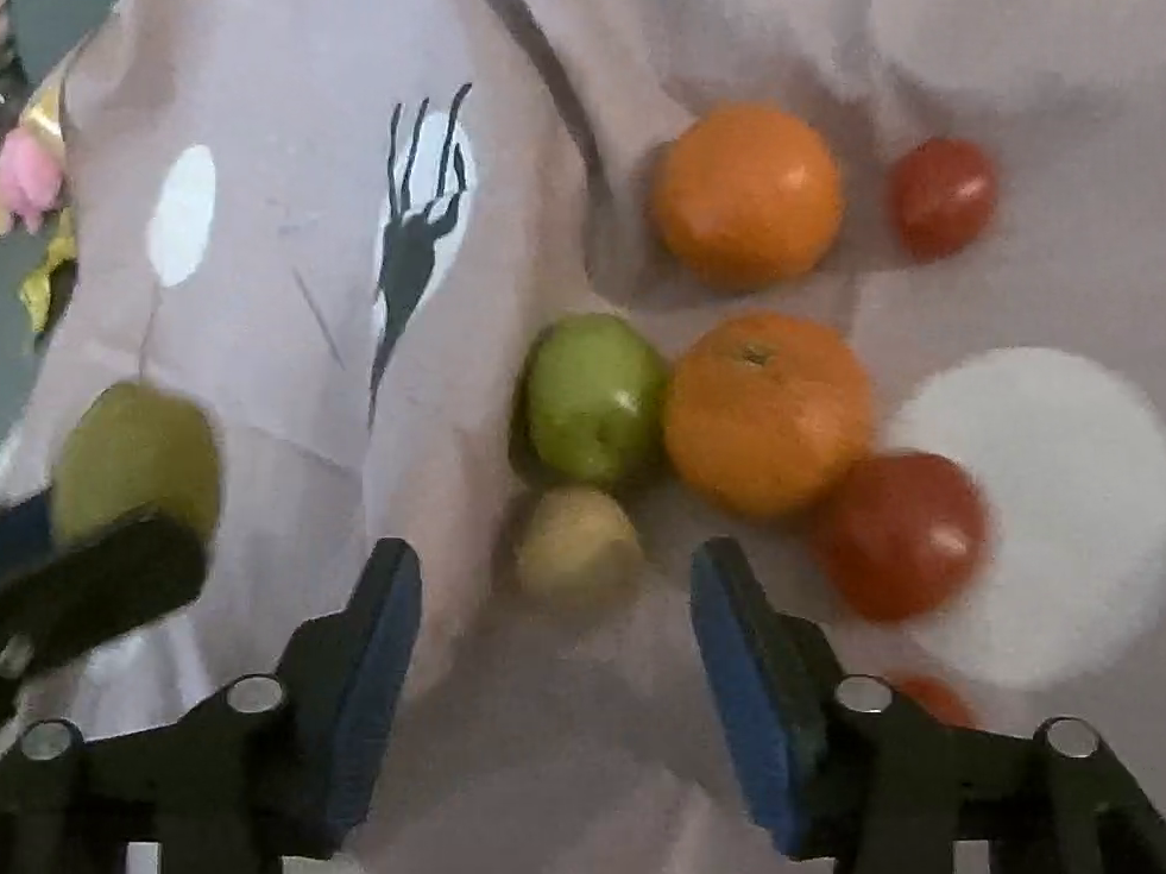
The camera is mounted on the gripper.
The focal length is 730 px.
- Cropping in from just one edge, from which edge, top or bottom, would the green apple survive longer than the small yellowish fruit at pixel 579,548?
- Bottom.
- Rotating the picture 90 degrees counterclockwise, which would sit farther left, the green apple or the small yellowish fruit at pixel 579,548?
- The green apple.
